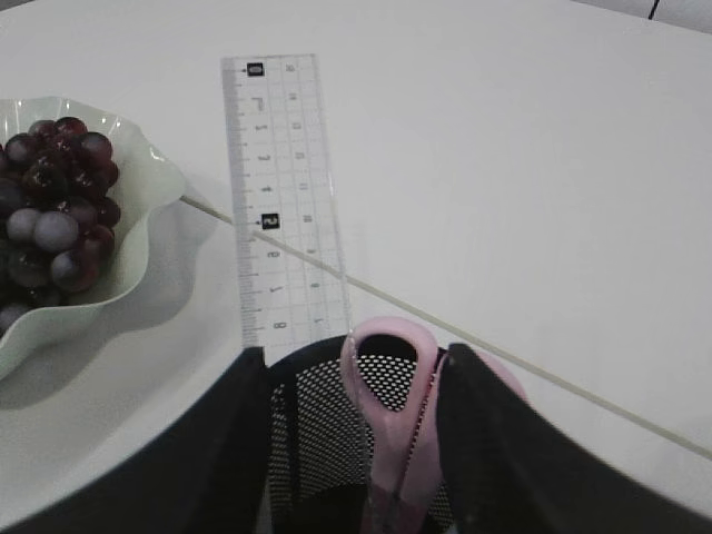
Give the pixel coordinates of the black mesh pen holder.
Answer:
[324,423]

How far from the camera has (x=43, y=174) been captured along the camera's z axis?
26.5cm

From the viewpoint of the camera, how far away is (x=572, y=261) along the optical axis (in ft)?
1.11

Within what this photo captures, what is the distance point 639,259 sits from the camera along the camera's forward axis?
34.4 centimetres

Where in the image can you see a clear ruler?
[279,189]

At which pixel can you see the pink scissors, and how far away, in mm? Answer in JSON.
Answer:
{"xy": [389, 446], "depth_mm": 157}

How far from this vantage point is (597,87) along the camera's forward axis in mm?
522

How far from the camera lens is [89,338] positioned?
28.1 centimetres

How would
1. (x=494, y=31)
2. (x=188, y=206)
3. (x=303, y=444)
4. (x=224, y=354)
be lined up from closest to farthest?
(x=303, y=444)
(x=224, y=354)
(x=188, y=206)
(x=494, y=31)

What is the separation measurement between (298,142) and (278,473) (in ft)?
0.33

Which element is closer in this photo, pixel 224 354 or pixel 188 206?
pixel 224 354

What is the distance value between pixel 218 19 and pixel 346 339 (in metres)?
0.55

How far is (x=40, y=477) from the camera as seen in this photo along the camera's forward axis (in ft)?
0.75

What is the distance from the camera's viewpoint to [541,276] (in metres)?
0.33

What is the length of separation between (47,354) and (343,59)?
388 mm

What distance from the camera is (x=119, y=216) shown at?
12.04 inches

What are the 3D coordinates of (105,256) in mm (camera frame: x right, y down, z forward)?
(-120, 5, 260)

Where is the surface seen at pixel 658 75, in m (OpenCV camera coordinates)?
(0.299, -0.170, 0.549)

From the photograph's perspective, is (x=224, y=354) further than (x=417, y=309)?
No

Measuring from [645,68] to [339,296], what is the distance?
1.769 feet
